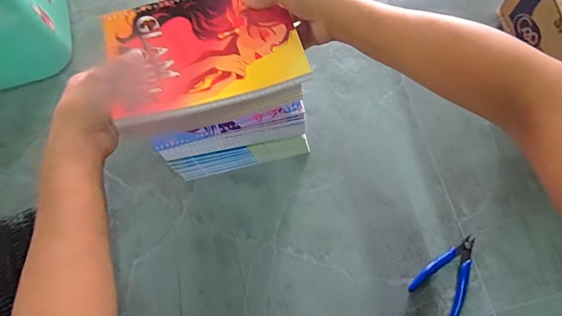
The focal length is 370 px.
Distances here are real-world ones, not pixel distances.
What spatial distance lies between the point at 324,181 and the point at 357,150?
0.243ft

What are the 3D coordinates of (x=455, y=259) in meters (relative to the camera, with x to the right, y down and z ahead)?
(0.255, 0.148, 0.519)

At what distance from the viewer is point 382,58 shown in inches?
13.73

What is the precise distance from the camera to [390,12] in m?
0.312

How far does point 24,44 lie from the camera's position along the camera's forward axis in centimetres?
60.7

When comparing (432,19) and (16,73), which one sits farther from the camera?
(16,73)

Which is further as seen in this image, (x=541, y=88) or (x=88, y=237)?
(x=88, y=237)

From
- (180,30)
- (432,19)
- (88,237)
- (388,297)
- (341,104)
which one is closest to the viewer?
(432,19)

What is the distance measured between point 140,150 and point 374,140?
0.369m

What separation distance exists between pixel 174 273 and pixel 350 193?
0.284m

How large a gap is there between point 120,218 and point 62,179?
277 mm

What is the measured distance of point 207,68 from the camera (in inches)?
15.41

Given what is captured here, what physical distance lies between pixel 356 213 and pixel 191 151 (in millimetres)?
256

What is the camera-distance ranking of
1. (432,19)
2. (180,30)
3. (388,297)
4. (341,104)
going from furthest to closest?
(341,104) → (388,297) → (180,30) → (432,19)

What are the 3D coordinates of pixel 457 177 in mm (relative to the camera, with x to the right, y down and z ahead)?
(280, 31, 558)

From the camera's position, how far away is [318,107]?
0.618 meters

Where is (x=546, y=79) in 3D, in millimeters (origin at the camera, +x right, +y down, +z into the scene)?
(180, -53, 230)

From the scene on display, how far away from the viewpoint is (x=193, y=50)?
40.1cm

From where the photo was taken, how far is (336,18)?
357 millimetres

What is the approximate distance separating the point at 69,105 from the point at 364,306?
435 mm

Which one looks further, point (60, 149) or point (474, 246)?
point (474, 246)

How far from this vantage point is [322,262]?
54.1 cm

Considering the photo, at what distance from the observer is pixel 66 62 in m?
0.681
